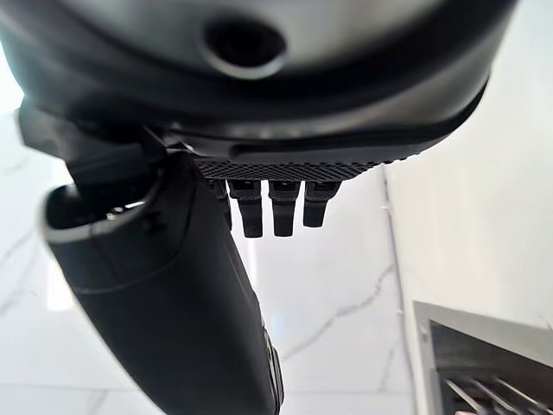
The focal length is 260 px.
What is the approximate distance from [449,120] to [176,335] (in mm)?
83

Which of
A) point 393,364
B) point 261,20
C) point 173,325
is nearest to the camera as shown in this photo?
point 261,20

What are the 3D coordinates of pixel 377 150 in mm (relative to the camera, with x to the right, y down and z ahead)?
(25, -17, 65)

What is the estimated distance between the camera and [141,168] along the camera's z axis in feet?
0.167

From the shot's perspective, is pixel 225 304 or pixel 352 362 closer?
pixel 225 304

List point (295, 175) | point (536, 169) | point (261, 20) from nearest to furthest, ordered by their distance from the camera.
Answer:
point (261, 20) < point (295, 175) < point (536, 169)

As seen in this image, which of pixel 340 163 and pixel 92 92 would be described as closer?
pixel 92 92

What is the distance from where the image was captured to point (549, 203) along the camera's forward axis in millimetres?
192

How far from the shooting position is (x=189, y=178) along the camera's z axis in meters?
0.059

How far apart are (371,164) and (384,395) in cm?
52.1

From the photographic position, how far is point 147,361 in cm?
6.1

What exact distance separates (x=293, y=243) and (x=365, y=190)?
0.601ft

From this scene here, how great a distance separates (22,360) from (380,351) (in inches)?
27.36

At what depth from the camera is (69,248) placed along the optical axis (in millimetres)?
48

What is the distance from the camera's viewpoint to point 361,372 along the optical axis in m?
0.466

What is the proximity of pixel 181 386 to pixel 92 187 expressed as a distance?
5.3cm

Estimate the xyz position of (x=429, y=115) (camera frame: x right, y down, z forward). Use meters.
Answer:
(0.036, -0.024, 0.062)

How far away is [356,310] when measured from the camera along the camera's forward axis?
19.19 inches

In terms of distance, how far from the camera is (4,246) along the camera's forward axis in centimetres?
55.3

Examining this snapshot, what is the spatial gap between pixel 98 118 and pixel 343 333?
1.687 ft

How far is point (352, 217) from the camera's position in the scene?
0.520 m

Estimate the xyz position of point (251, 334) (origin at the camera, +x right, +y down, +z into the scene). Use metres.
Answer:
(-0.007, 0.034, 0.075)

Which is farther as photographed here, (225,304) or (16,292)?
(16,292)
